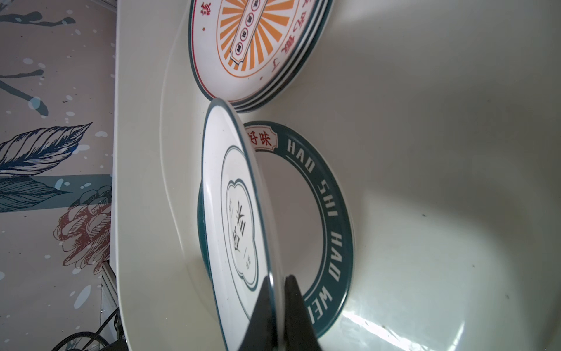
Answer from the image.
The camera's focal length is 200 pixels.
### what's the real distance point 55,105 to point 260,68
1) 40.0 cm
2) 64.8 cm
2) 64.8 cm

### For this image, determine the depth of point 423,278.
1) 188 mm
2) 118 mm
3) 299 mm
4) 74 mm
2) 118 mm

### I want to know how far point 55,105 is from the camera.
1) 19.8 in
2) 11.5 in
1) 19.8 in

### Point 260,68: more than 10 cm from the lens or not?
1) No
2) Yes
2) Yes

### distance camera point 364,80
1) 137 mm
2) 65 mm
1) 137 mm

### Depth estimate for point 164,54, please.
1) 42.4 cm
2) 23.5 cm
2) 23.5 cm

